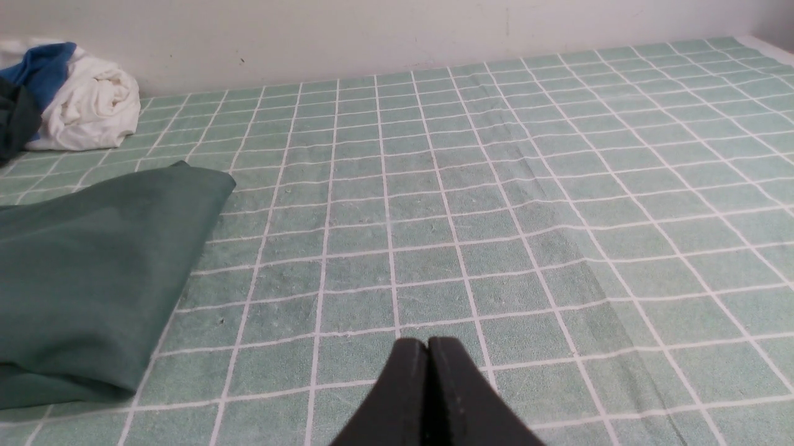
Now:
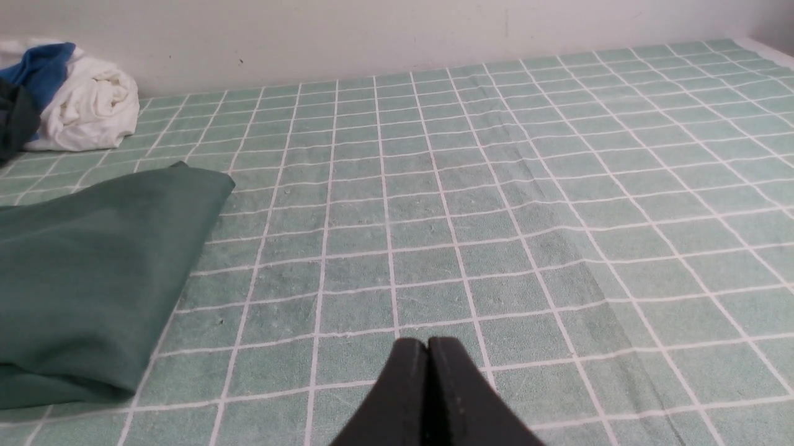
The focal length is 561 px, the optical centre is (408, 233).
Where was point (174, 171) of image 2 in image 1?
[175, 171]
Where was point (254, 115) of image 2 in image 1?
[255, 114]
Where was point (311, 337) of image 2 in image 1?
[312, 336]
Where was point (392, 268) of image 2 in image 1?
[392, 267]
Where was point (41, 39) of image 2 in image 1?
[42, 39]
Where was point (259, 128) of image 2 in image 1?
[260, 127]
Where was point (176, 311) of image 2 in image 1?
[176, 310]
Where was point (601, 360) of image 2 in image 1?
[602, 360]
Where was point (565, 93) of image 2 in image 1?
[566, 92]
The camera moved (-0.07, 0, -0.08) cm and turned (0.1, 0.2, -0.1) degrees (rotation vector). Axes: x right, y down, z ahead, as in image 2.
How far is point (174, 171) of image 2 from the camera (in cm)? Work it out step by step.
Match in image 1: (175, 171)
Lens distortion: small
With the camera's turn undone = (175, 171) rotated by (-0.1, -0.2, 0.1) degrees = (173, 171)
Parallax in x = 173 - 174 = -1 px, too small to triangulate
Estimated depth ≈ 44.2 cm
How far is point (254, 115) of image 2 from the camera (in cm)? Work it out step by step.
Match in image 1: (255, 114)
Lens distortion: small
With the camera's turn undone = (255, 114) rotated by (-0.1, -0.2, 0.1) degrees = (253, 115)
Parallax in x = 253 - 254 = -1 px, too small to triangulate
Estimated depth ≈ 65.3 cm
